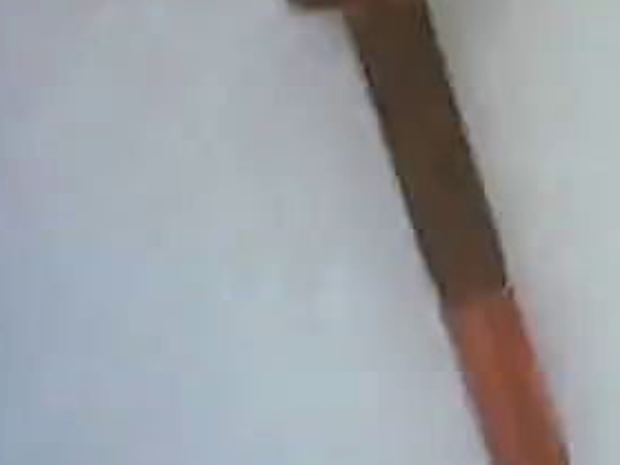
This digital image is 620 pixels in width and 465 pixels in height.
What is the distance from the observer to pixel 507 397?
0.714 ft

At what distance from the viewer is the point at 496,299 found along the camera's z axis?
0.716 feet

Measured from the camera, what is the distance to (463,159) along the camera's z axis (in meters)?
0.220

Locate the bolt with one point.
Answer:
[427, 183]

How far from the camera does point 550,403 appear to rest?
0.222 m
